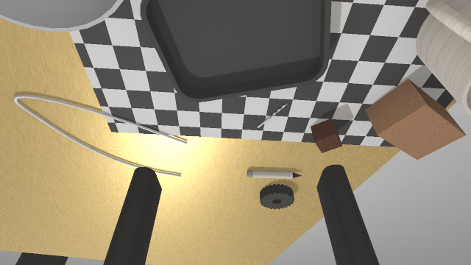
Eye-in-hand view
Project the fingertip-to-box at pixel 413,121 vector onto the approach axis: how long is it, in cm?

13.2 centimetres

left or right of the jaws: the marker

Right

Along the approach axis only, how far from the fingertips to the block at pixel 326,136, in cm?

15.3 centimetres

How far is the gear in front of your fingers, counting only the direction they point, in cm?

16.7 centimetres

Sideways move to line up with the block at pixel 326,136, please. Report lengths in cm.

11.2 centimetres right

